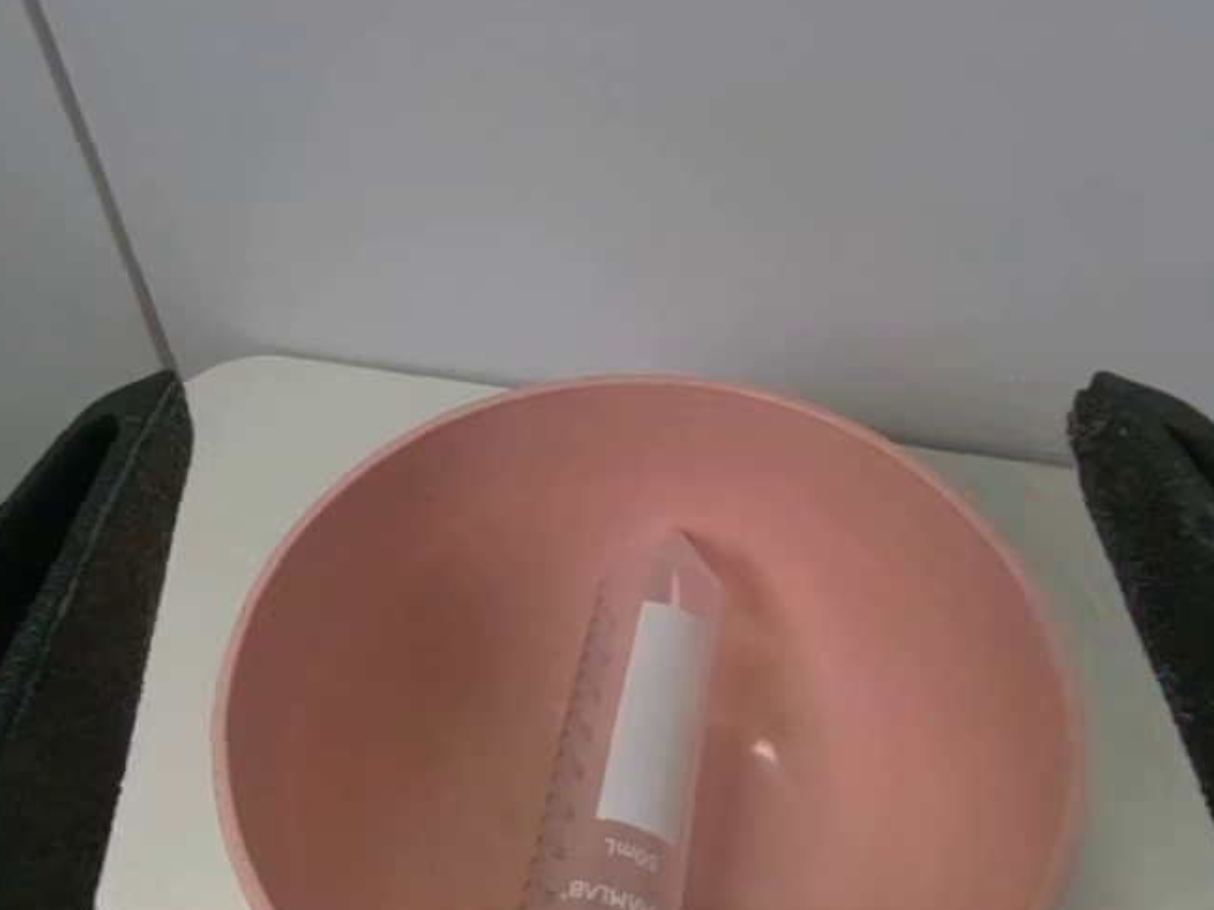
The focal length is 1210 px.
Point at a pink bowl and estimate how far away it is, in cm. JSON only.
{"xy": [890, 740], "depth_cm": 24.9}
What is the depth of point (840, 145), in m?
0.281
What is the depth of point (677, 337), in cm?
33.9
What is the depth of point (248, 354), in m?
0.389
